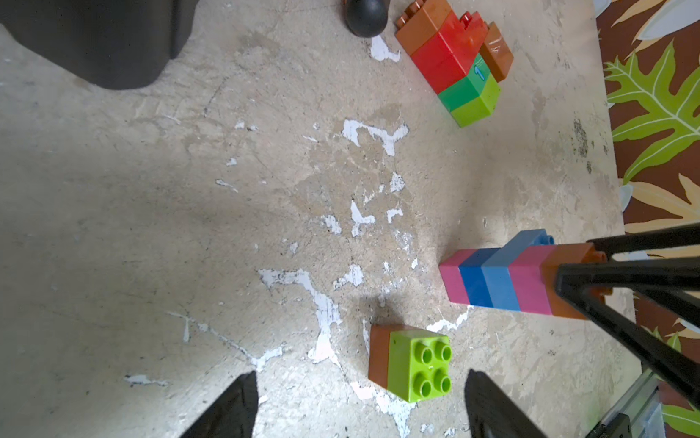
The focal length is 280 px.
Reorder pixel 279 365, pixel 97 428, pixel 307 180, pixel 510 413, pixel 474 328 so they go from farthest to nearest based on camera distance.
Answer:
pixel 474 328
pixel 307 180
pixel 279 365
pixel 97 428
pixel 510 413

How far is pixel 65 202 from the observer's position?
121 millimetres

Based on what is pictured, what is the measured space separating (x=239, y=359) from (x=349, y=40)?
0.203m

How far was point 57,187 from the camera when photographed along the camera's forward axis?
12.0cm

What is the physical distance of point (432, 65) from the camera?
233 mm

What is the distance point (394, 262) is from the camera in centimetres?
20.4

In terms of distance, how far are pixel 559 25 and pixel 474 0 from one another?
232mm

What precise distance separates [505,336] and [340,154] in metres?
0.226

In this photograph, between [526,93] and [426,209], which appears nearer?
[426,209]

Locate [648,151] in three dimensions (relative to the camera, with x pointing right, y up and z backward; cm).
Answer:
(57.1, 12.0, -51.5)

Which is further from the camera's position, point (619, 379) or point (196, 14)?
point (619, 379)

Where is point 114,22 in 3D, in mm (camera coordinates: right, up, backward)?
(-70, 54, -90)

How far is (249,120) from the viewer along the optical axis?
0.163m

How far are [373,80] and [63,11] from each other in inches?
6.56

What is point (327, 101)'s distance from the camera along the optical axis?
0.191 meters

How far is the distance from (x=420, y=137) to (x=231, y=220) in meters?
0.159

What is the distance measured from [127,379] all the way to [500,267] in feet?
0.675

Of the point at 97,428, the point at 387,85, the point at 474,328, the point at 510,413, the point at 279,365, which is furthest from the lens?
the point at 474,328

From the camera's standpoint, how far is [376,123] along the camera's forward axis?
0.210 m

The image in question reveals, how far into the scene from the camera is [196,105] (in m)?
0.150

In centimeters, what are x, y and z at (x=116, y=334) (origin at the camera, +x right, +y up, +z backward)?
(-9.7, -4.6, -12.3)

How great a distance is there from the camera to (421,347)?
154 mm

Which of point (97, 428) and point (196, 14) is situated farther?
point (196, 14)
